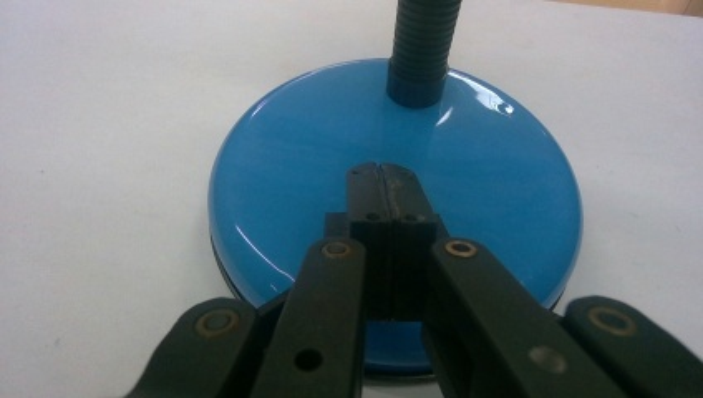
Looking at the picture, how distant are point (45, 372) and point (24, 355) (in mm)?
10

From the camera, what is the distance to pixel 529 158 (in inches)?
5.35

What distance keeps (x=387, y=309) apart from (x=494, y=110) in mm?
106

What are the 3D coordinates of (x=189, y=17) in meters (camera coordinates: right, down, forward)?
(-0.108, -0.123, 0.241)

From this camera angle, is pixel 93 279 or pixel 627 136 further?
pixel 627 136

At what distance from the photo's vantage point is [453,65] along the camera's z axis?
0.21 metres

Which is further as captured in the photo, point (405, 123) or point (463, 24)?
point (463, 24)

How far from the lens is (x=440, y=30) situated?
130 millimetres

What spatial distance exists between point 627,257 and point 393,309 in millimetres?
111

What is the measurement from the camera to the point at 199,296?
0.13 meters

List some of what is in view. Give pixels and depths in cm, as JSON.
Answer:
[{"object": "dark ribbed gooseneck", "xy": [423, 50], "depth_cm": 13.4}]

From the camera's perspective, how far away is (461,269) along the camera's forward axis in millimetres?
68

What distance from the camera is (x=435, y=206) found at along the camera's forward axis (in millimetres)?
121

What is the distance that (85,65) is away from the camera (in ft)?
0.68

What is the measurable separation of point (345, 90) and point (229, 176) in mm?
63

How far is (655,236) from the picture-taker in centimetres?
14.5

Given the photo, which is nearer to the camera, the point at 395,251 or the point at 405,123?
the point at 395,251

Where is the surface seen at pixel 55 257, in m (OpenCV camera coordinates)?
(-0.110, 0.022, 0.134)
